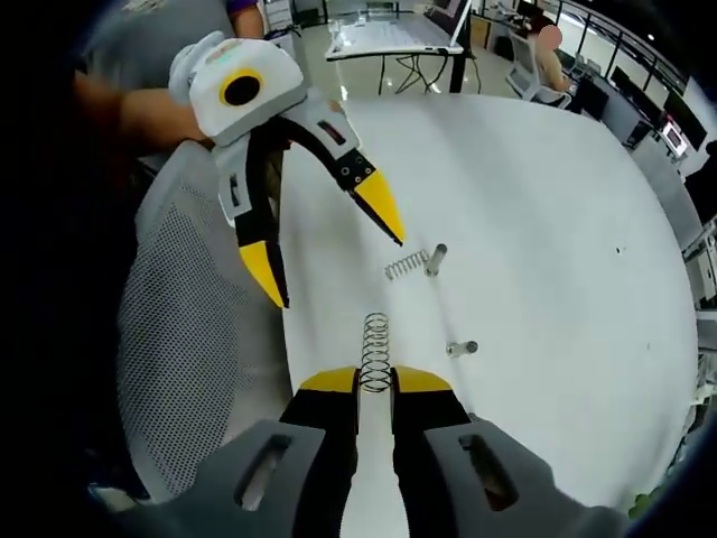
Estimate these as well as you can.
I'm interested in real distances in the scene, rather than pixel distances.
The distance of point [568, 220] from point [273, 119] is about 17.4 inches.
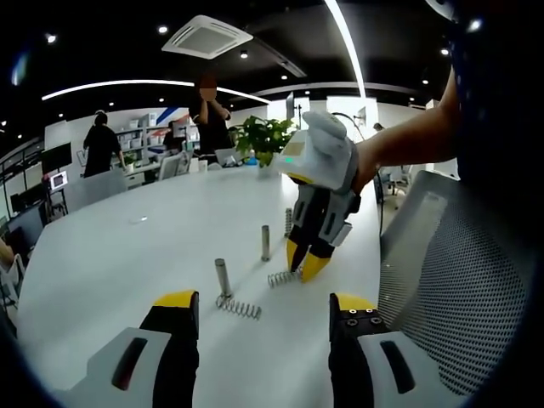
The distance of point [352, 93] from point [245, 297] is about 231.4 inches.
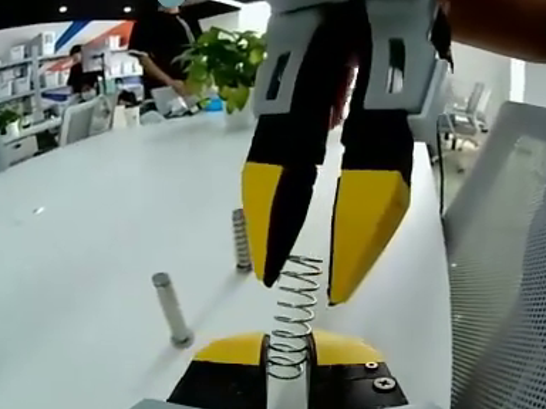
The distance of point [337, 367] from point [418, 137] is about 3.2 inches.
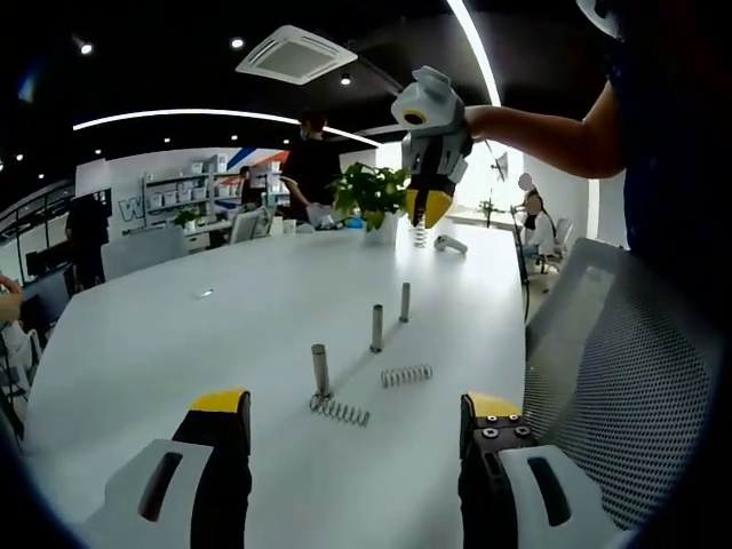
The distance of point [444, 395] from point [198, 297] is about 20.0 inches.
